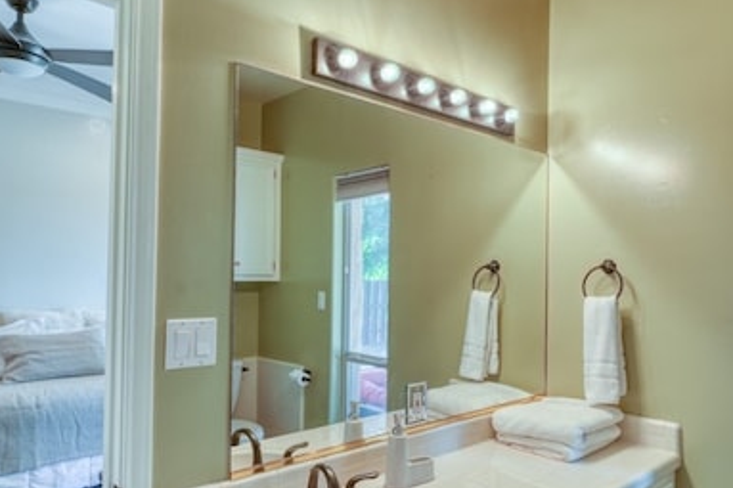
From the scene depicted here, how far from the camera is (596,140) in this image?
6.85 feet

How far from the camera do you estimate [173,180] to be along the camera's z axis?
1.35 metres

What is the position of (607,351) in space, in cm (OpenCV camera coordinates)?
(89, 40, 187)

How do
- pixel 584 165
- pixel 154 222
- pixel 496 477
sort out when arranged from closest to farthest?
pixel 154 222 → pixel 496 477 → pixel 584 165

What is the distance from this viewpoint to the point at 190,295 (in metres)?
1.36

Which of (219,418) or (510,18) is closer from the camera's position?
(219,418)

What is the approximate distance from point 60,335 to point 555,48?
3953mm

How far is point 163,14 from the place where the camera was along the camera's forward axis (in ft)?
4.43

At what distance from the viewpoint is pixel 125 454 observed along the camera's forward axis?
127 centimetres

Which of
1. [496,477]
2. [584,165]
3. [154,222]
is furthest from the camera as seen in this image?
[584,165]

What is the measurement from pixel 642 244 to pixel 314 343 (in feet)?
4.07

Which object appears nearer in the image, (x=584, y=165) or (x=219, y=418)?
(x=219, y=418)

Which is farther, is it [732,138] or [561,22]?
[561,22]

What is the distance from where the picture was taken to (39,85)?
15.2 ft

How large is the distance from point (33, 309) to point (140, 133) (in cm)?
427

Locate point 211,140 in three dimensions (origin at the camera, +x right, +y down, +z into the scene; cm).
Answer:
(-37, -25, 141)

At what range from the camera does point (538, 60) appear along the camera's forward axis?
225 cm

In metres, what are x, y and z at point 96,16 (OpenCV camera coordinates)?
(-1.41, -1.21, 3.19)

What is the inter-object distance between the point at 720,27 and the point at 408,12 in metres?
1.08

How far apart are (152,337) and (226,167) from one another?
44 centimetres

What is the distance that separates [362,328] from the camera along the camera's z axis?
6.02 ft

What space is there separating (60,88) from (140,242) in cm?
408

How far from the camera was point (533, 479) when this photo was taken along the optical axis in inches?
61.7
